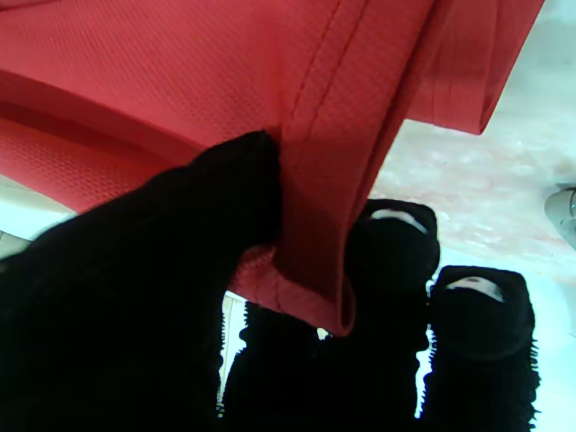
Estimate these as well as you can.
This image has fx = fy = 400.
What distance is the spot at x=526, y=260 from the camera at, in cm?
37.8
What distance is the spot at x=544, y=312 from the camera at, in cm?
44.3
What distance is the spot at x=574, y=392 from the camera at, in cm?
41.5
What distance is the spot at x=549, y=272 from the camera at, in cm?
38.5
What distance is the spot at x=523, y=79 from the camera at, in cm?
17.8
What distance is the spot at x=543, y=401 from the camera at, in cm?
41.9
